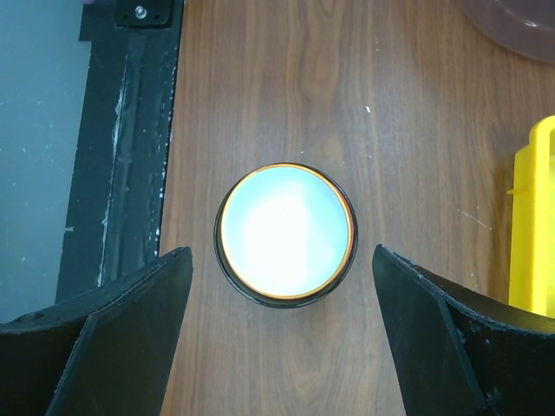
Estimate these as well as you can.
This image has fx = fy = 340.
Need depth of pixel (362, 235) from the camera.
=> 363mm.
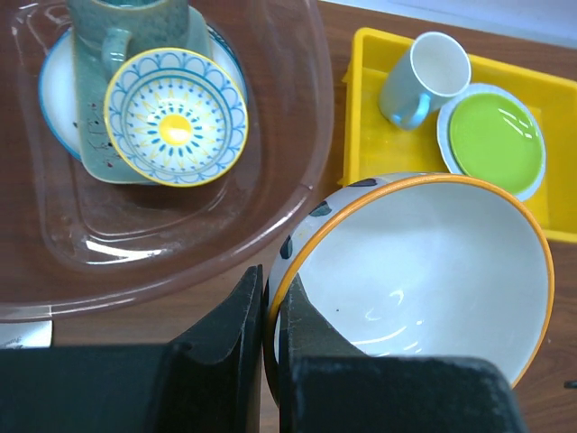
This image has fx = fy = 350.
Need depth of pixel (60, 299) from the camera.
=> 366mm.
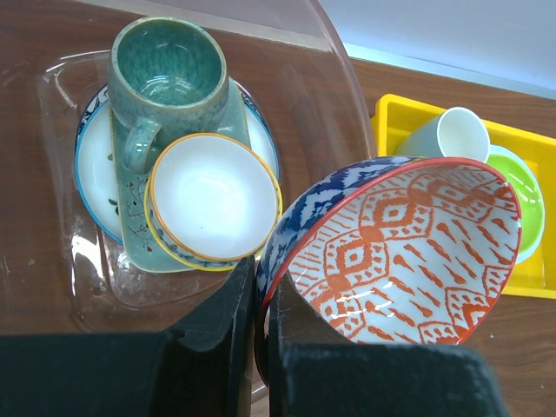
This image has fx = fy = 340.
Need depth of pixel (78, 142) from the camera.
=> 327mm.
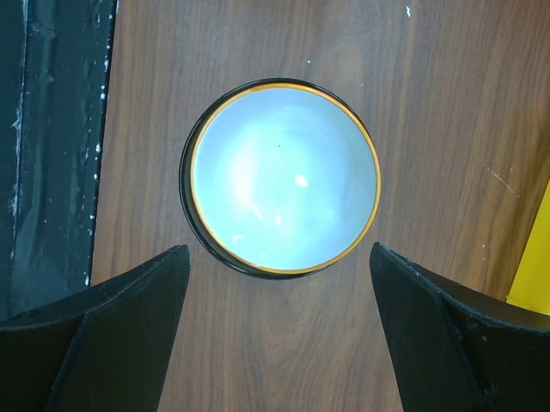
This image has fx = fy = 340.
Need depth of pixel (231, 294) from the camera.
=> 296mm.
